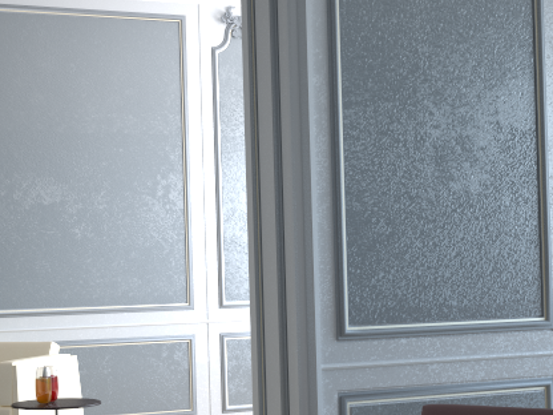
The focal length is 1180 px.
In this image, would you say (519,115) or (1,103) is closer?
(519,115)

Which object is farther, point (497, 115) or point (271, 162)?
point (497, 115)

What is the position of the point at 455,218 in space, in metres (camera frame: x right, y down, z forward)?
(0.56, 0.04, 3.83)

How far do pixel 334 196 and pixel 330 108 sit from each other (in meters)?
0.27

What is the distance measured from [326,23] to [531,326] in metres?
1.20

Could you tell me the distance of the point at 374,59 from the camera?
12.2 feet

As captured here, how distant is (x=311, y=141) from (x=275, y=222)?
0.89ft

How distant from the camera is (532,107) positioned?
13.1 feet

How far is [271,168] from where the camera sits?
3.70 m

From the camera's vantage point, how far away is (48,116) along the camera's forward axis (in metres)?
6.98

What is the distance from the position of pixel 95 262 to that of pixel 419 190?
3651 mm

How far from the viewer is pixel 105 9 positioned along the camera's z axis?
720 centimetres

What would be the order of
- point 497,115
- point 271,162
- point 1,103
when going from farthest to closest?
point 1,103 > point 497,115 > point 271,162

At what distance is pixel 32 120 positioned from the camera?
694 centimetres

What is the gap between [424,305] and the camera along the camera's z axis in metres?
3.76

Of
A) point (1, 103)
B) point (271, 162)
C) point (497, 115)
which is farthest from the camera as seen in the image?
point (1, 103)

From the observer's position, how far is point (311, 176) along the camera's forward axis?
3.59m

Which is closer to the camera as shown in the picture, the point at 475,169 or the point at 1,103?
the point at 475,169

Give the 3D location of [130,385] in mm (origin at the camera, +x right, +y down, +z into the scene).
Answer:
(-888, 1084, 7117)

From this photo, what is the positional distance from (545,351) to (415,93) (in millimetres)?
961

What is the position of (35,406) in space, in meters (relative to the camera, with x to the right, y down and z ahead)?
(-1.08, 0.89, 5.17)

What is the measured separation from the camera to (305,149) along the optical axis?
360 centimetres

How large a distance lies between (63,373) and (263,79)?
113 inches
